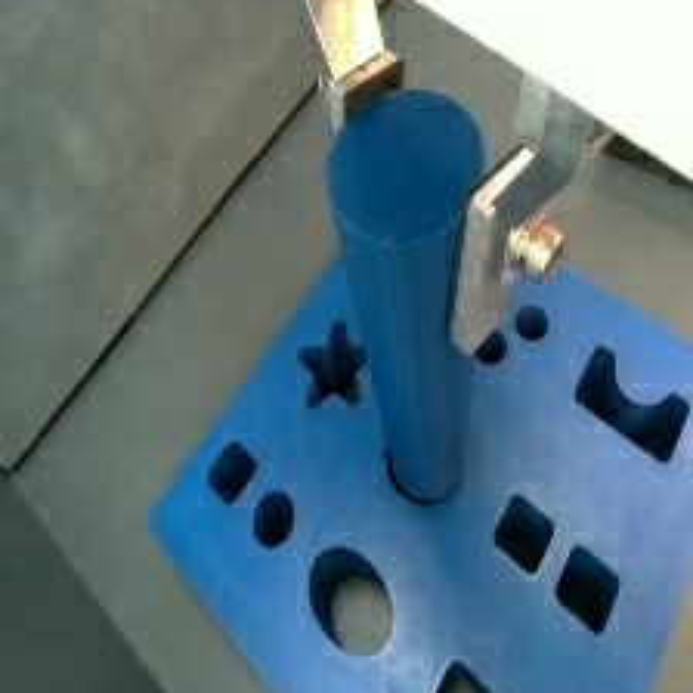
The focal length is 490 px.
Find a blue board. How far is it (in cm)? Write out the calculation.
Pixel: (611, 530)
Edges: (211, 429), (681, 592)
Apparent size = √((681 − 211)² + (592 − 429)²) = 497 px
True size ≈ 24.2 cm
Distance = focal length × true size ÷ apparent size = 490 × 24.2 ÷ 497 = 23.9 cm
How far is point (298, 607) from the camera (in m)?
0.229
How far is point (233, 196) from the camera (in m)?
0.417
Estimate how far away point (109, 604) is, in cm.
29.3
